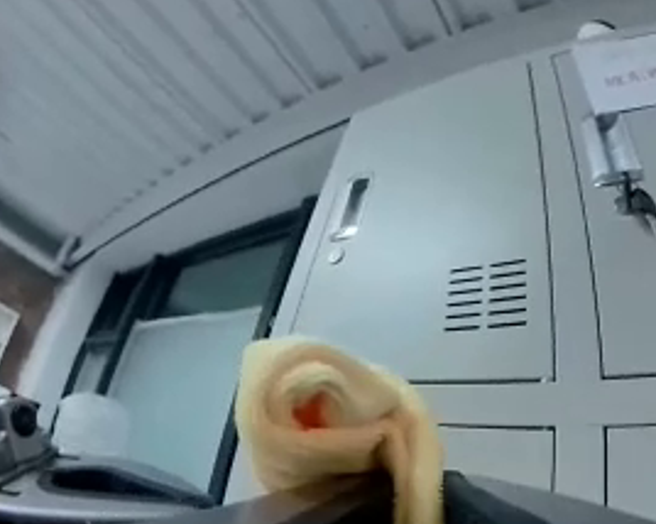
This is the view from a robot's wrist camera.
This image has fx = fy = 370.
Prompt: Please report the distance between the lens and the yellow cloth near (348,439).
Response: About 9.1 centimetres.

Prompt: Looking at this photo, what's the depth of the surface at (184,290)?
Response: About 291.7 centimetres.

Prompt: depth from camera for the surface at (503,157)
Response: About 34.8 centimetres.

